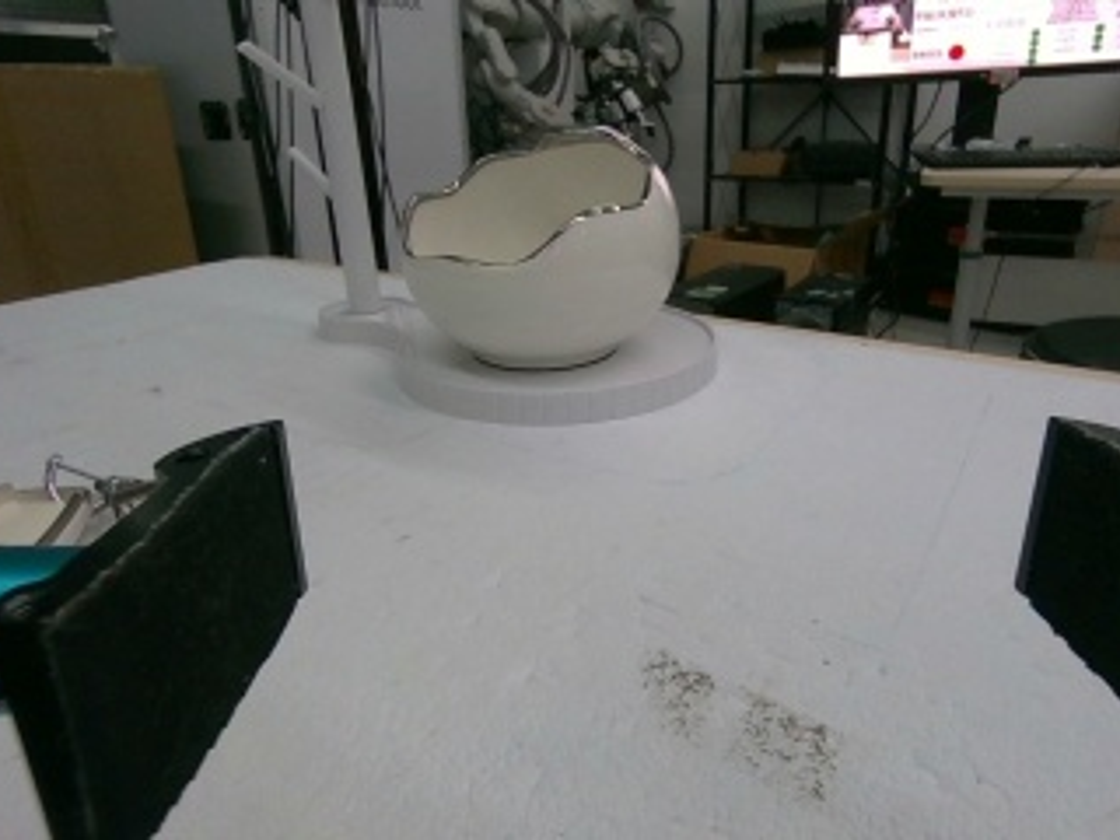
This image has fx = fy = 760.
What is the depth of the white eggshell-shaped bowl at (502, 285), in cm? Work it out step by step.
Physical span ≈ 12.1 cm
Edge pixels: (418, 302), (673, 213)
Span in the image = √((673 - 418)² + (302 - 213)²) = 270 px
Distance = focal length · physical span / span in the image = 760 · 12.1 / 270 = 34.1 cm
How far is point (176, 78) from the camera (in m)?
2.151
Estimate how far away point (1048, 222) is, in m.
2.029
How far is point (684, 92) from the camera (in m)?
3.022
